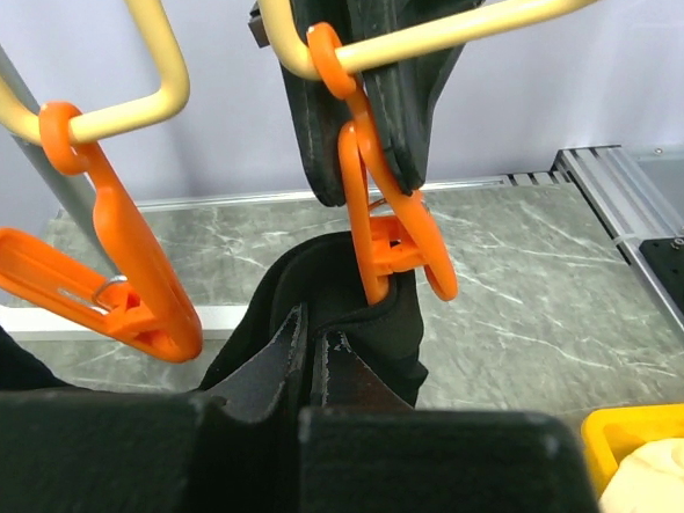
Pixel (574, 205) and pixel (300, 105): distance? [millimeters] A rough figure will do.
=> 590 mm
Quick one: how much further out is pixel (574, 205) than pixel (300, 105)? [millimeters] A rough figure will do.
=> 502 mm
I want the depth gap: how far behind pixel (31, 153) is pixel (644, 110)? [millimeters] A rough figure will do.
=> 359 mm
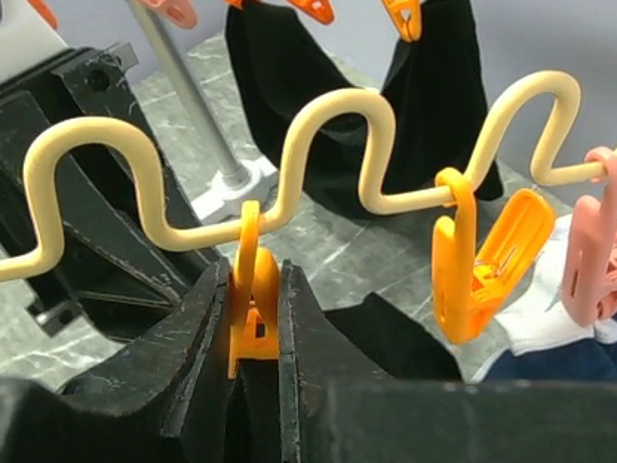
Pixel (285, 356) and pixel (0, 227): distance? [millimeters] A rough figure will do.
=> 152 mm
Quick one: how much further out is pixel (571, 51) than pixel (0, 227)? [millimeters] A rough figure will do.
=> 221 mm
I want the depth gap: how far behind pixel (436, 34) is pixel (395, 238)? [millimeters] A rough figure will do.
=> 162 mm
